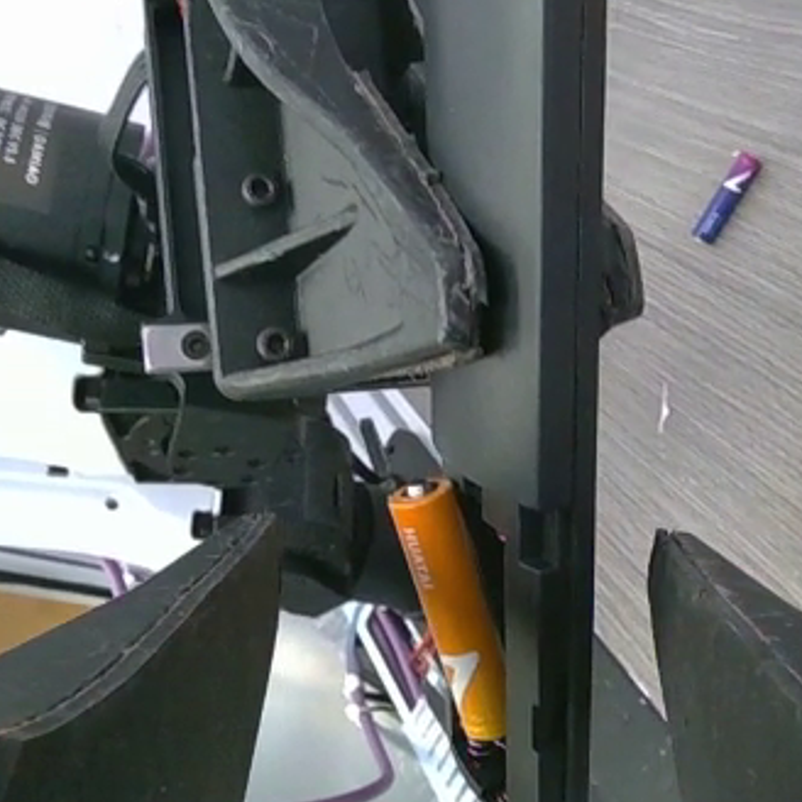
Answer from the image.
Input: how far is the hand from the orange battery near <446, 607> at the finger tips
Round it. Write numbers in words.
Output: One centimetre.
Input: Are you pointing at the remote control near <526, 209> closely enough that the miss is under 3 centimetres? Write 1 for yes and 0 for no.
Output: 0
